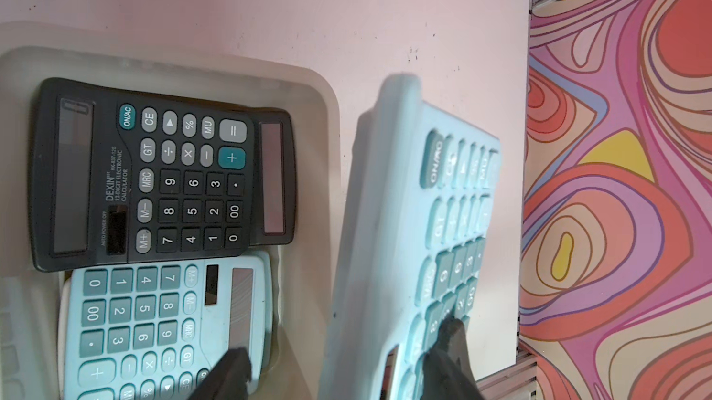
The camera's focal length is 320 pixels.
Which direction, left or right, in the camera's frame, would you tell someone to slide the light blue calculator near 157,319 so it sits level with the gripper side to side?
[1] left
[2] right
2
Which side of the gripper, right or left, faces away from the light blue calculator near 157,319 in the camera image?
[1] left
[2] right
2
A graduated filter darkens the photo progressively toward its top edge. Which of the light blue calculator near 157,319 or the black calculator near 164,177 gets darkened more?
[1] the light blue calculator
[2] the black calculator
2
